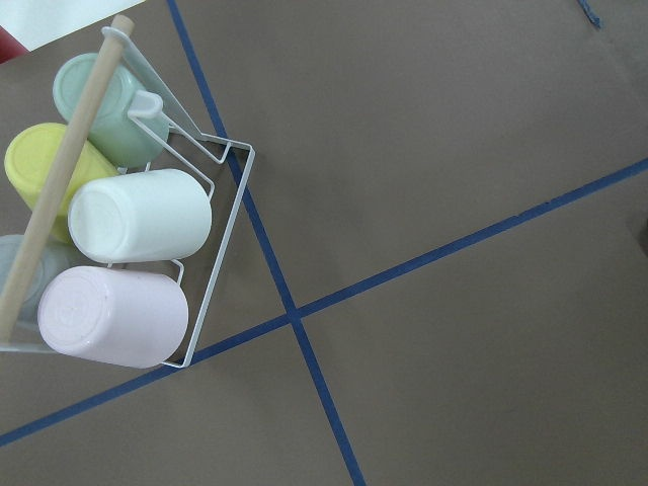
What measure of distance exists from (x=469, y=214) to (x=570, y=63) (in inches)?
7.58

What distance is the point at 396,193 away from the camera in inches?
18.35

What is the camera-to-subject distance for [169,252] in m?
0.355

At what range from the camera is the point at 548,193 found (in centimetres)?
45.3

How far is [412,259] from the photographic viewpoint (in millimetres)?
451

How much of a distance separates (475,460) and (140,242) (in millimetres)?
331

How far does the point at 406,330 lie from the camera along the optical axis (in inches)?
17.24

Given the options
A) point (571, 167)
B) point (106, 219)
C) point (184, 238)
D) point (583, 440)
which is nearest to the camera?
point (106, 219)

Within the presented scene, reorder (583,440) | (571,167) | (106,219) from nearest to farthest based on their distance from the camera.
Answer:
(106,219), (583,440), (571,167)

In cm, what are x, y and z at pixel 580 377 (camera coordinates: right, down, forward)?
(22.7, 11.6, 41.6)

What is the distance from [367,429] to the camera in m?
0.423

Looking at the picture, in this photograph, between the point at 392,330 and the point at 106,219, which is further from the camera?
the point at 392,330

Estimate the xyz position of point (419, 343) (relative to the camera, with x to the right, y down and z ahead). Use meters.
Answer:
(0.088, 0.090, 0.434)

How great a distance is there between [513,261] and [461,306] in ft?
0.215

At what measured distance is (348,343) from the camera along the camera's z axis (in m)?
0.440

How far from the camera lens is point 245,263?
465 millimetres

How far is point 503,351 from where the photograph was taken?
426 mm

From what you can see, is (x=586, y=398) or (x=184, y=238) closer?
(x=184, y=238)

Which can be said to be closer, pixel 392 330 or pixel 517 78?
pixel 392 330

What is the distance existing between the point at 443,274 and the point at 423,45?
245 mm

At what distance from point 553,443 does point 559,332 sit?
0.096 meters

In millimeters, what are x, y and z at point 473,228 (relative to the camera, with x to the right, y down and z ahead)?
(143, -17, 452)

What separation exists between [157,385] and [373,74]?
1.246 ft
